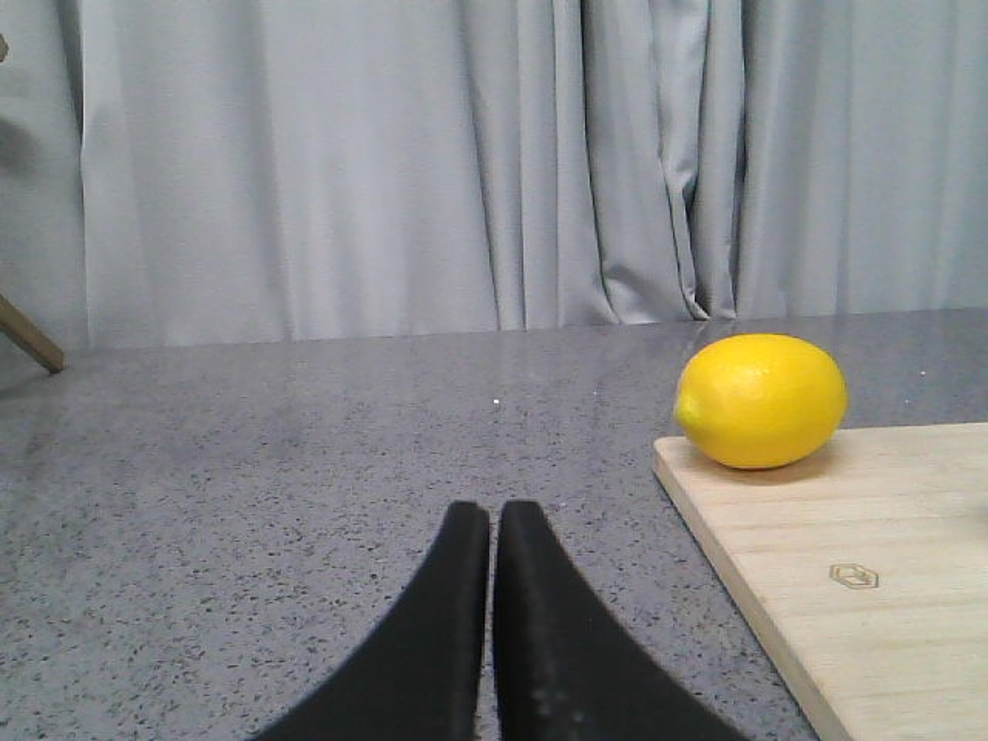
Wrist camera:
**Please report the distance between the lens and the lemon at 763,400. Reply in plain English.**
The z-distance from the camera to the lemon at 763,400 is 0.341 m.

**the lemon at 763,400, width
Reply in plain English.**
A grasp on the lemon at 763,400 requires a jaw opening of about 0.079 m.

